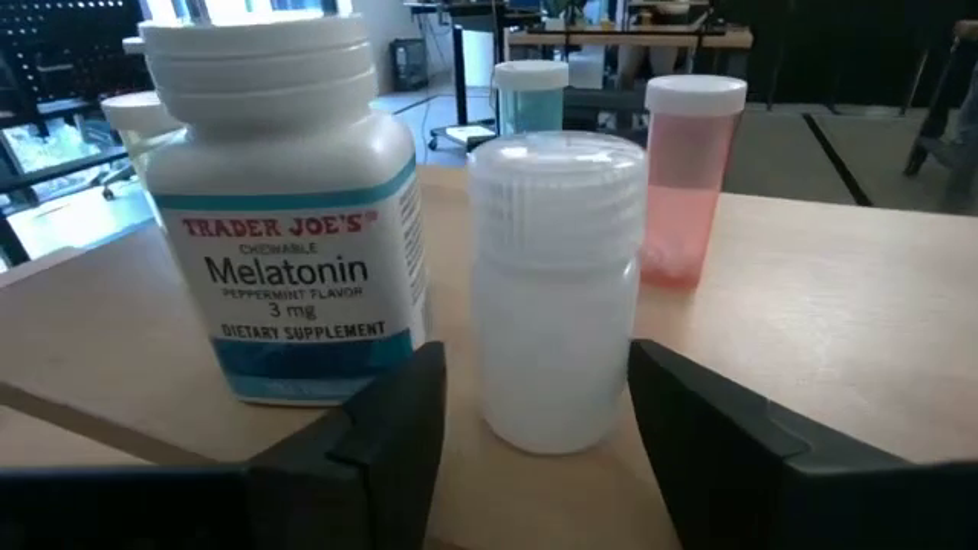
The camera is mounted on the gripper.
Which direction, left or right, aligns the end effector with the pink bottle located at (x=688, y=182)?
right
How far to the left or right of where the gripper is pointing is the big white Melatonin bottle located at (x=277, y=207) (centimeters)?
5.1 left
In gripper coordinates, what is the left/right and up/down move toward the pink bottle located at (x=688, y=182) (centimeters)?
4.6 right and 3.0 up
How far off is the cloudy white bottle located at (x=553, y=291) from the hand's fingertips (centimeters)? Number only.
3.1
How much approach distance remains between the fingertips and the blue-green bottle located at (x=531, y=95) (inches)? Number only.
3.4
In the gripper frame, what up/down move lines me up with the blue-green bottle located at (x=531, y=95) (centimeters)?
5.4 up
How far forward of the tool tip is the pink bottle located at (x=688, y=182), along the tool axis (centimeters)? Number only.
5.2
